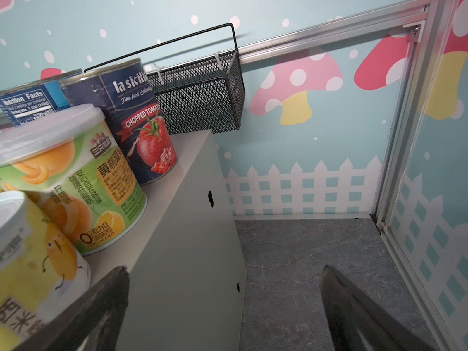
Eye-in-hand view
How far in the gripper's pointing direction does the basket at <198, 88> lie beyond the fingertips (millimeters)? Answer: 245 mm more.
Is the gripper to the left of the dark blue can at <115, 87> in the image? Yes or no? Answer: no
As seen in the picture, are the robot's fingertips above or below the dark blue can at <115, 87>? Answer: The robot's fingertips appear below the dark blue can at <115, 87> in the picture.
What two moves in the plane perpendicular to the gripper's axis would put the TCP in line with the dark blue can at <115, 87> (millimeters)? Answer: Shift 91 mm to the left and 70 mm up.
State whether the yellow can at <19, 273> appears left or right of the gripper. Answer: Left, I think.
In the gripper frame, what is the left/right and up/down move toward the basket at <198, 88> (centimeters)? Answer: Aligning the claw with the basket at <198, 88> in the gripper's frame takes 3.4 cm to the left and 5.5 cm up.
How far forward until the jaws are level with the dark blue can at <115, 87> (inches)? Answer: Roughly 4.6 in.
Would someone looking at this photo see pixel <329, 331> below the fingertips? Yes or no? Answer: Yes.
